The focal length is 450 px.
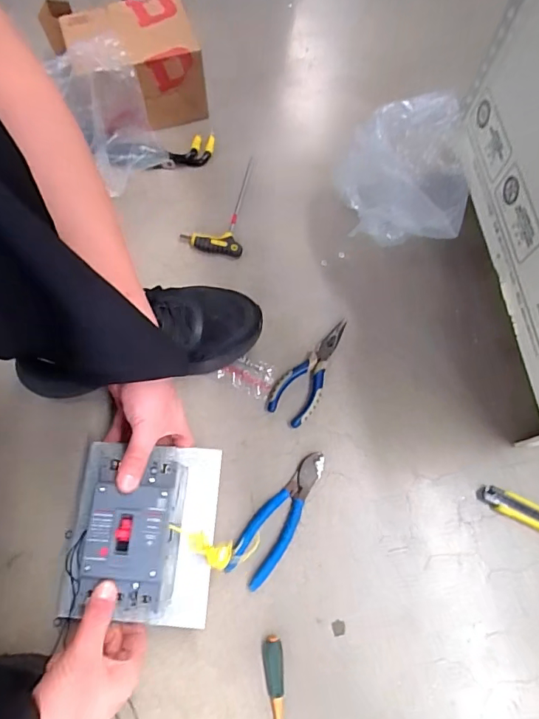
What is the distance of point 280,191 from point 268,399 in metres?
0.335

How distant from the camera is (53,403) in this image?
0.570 m

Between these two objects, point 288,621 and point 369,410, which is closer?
point 288,621

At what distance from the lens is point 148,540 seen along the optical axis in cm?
41.3

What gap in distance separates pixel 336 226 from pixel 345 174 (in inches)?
3.27

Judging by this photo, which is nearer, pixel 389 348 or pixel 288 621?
pixel 288 621

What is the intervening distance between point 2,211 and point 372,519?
0.488 metres

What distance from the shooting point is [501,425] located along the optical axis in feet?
1.837

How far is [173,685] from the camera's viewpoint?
0.474 meters

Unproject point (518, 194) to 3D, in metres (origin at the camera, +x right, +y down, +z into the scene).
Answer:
(0.270, -0.179, 0.489)

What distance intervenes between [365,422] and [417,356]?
0.113 m

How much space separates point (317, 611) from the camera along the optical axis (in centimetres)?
50.0

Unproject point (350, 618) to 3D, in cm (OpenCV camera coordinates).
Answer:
(8.9, 28.7, 49.8)

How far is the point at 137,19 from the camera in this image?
0.641 meters

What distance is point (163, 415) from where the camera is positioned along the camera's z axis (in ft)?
1.500

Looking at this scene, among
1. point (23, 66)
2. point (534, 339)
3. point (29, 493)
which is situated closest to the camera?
point (23, 66)

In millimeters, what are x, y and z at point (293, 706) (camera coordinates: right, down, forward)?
(25, 361, 468)

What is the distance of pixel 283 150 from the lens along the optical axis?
721 millimetres

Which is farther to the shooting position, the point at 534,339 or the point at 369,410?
the point at 369,410

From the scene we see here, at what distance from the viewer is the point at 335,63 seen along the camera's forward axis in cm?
75.7

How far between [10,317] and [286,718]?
18.70 inches

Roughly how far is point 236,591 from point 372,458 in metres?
0.221

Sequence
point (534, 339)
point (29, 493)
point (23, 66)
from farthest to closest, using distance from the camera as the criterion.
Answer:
point (29, 493)
point (534, 339)
point (23, 66)
